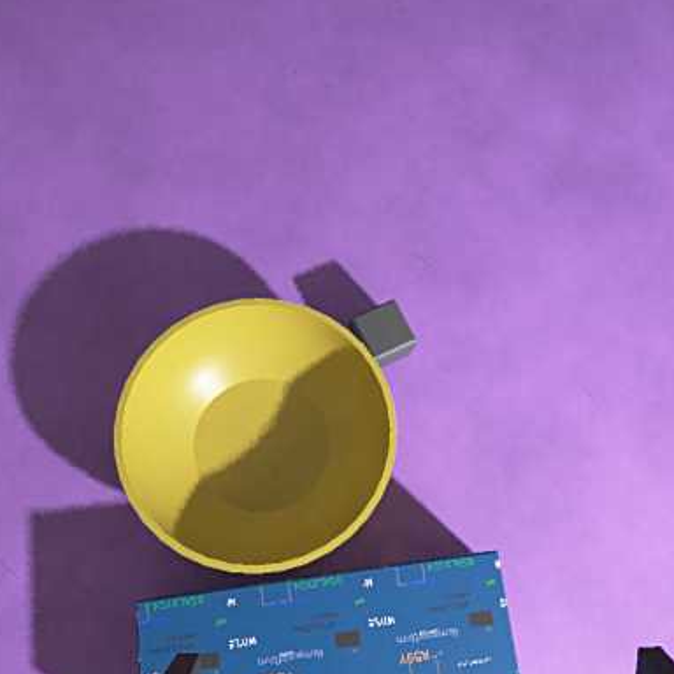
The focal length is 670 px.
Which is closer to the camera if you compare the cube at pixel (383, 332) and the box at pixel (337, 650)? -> The box
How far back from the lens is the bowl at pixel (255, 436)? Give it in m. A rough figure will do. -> ~0.31 m
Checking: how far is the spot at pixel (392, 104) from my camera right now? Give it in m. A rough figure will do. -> ~0.38 m
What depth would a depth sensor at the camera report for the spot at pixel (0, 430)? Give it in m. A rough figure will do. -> ~0.31 m
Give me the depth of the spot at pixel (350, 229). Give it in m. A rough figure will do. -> ~0.36 m
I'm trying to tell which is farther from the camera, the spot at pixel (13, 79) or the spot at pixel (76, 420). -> The spot at pixel (13, 79)
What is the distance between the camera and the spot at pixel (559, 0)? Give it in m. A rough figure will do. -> ~0.42 m
